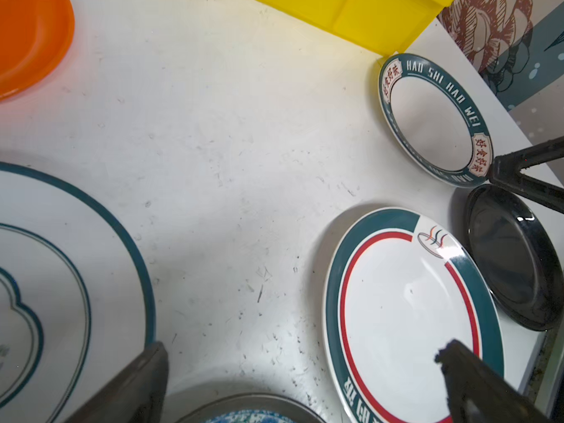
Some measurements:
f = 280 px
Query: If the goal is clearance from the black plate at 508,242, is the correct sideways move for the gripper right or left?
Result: left
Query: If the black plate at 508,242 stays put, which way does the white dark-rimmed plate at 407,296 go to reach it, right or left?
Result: right
